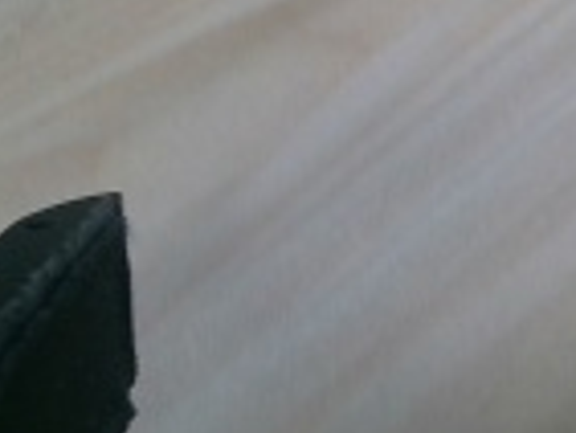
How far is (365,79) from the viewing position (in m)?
0.16

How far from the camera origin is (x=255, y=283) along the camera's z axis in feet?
0.49

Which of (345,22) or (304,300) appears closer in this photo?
(304,300)

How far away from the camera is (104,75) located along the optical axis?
0.17 metres

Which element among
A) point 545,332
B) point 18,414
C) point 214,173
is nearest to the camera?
point 18,414

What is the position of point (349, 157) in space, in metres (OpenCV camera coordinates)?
(0.011, -0.011, 0.157)

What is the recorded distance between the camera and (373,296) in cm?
14.5

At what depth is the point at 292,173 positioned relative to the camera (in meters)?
0.16

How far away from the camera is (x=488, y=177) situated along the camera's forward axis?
0.497 feet

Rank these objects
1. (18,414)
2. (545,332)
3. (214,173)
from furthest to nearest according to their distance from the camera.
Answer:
(214,173)
(545,332)
(18,414)

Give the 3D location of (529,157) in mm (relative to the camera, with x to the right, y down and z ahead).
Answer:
(43, -10, 152)

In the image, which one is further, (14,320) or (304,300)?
(304,300)

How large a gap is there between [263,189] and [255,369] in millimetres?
32

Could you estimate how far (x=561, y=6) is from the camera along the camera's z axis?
16.6 cm

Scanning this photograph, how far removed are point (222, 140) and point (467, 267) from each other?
0.162 feet

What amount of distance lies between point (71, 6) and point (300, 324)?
82 mm

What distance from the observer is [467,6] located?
0.17 metres

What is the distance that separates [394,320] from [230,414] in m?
0.03

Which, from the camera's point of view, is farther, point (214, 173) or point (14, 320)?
point (214, 173)

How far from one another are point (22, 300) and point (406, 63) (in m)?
0.10

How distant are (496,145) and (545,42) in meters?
0.03

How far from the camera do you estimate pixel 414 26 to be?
168 mm

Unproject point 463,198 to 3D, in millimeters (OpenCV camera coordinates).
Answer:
(30, -3, 151)
